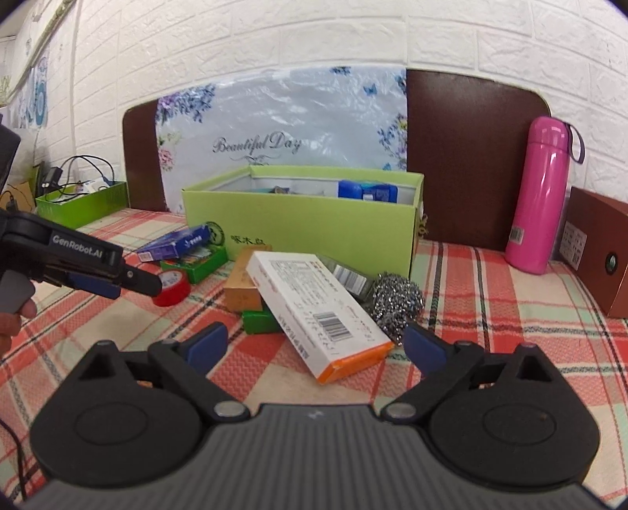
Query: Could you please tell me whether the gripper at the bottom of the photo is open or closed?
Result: The gripper is open, with its two fingers spread apart.
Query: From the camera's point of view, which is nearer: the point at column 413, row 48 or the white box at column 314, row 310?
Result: the white box at column 314, row 310
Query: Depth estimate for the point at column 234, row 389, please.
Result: 18.1 centimetres
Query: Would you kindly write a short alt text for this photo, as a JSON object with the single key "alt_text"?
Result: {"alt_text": "A robot gripper facing a table with a plaid cloth, where assorted small items lie in front of a green box."}
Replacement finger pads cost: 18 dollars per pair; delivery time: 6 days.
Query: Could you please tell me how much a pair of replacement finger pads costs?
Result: 18 dollars
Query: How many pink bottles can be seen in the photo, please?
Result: One pink bottle
